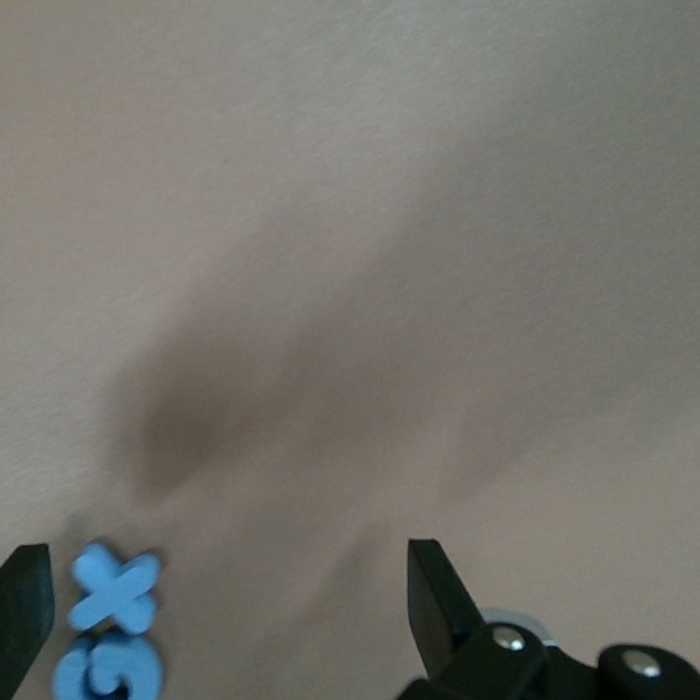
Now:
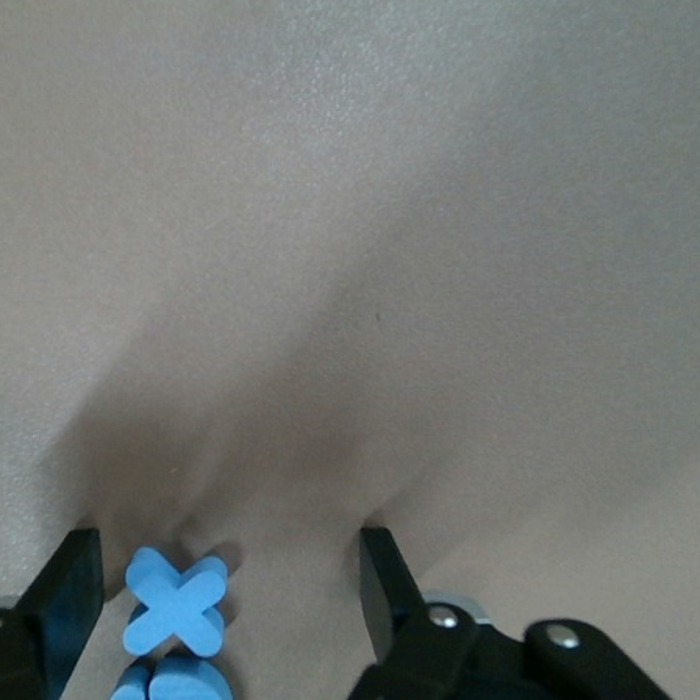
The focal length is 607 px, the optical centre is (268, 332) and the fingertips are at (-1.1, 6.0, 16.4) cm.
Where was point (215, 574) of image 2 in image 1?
[148, 568]
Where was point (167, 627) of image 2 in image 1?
[107, 609]
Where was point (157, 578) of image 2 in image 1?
[101, 568]
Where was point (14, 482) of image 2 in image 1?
out of view
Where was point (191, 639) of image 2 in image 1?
[125, 620]
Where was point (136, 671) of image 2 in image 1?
[81, 641]
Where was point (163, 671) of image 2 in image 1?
[102, 643]
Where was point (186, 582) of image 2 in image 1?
[124, 573]
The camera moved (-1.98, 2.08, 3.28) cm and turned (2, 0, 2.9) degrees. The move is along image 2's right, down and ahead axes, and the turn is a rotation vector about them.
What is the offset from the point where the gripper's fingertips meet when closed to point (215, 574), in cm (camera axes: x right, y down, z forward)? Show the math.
In image 1: (148, 568)
Lens distortion: small
With the camera's turn undone = (148, 568) rotated by (-2, 0, -2.9) degrees = (159, 599)
Disparity in x = 159 - 215 = -56 px
Pixels from centre = 159 - 268 = -109 px
Depth = (focal length · move right - pixels from centre · move ahead) / disparity = (607 · (-1.98) - (-109) · 3.28) / (-56) = (-1201.86 - (-357.52)) / (-56) = -844.34 / (-56) = 15.1 cm
Right of the camera = (x - centre x) · depth / focal length = (215 - 268) · 15.1 / 607 = -1.3 cm
Down from the camera = (y - centre y) · depth / focal length = (574 - 332) · 15.1 / 607 = 6.0 cm
Offset = (right, down, depth) - fingertips = (-1.3, 6.0, 15.1) - (-1.1, 6.0, 16.4) = (-0.2, 0.0, -1.3) cm
Between the fingers? yes
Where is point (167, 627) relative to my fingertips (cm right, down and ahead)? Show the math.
In image 1: (107, 609)
Lens distortion: small
With the camera's turn undone = (107, 609) rotated by (-2, 0, -2.9) degrees = (119, 643)
Disparity in x = 119 - 167 = -48 px
Pixels from centre = 119 - 268 = -149 px
Depth = (focal length · move right - pixels from centre · move ahead) / disparity = (607 · (-1.98) - (-149) · 3.28) / (-48) = (-1201.86 - (-488.72)) / (-48) = -713.14 / (-48) = 14.9 cm
Right of the camera = (x - centre x) · depth / focal length = (167 - 268) · 14.9 / 607 = -2.5 cm
Down from the camera = (y - centre y) · depth / focal length = (627 - 332) · 14.9 / 607 = 7.2 cm
Offset = (right, down, depth) - fingertips = (-2.5, 7.2, 14.9) - (-1.1, 6.0, 16.4) = (-1.4, 1.2, -1.5) cm
Between the fingers? maybe
